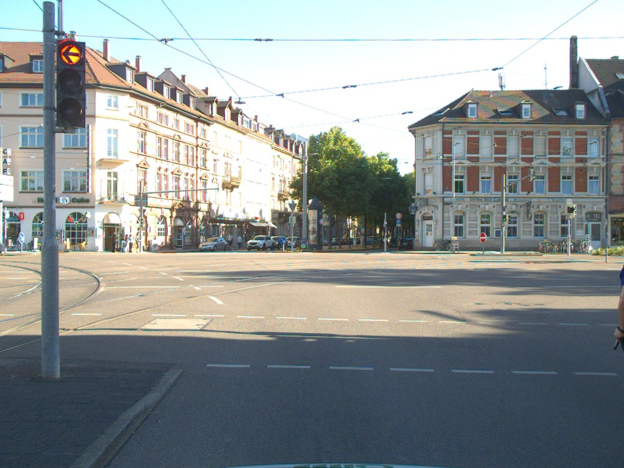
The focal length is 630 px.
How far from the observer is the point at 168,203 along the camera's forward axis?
6677 centimetres

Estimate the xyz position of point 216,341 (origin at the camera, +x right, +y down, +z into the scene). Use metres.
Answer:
(-1.27, 1.37, 8.41)

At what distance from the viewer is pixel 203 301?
12920 mm

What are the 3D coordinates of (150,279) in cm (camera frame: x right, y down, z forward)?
(-465, 126, 1810)

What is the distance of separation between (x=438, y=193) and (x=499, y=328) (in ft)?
160

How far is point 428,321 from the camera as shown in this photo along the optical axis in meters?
10.7

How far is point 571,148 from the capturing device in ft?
191

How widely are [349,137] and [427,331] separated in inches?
2425

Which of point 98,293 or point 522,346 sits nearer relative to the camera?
point 522,346

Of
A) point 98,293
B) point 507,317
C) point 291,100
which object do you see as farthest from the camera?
point 291,100

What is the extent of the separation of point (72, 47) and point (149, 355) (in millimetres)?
3388

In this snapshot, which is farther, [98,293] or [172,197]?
[172,197]

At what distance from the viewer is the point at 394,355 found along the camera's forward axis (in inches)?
304

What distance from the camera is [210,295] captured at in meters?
14.0

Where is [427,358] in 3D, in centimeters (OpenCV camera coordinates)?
(141, 145, 770)

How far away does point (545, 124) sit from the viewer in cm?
5764

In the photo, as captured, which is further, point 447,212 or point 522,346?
point 447,212

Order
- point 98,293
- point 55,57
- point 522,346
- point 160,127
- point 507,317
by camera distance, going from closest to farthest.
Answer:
point 55,57, point 522,346, point 507,317, point 98,293, point 160,127

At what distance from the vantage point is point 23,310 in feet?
37.5

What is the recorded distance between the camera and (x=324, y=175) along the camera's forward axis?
2624 inches

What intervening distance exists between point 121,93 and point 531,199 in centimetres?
3901

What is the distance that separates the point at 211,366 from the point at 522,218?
181ft

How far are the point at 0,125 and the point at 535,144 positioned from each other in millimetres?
48919
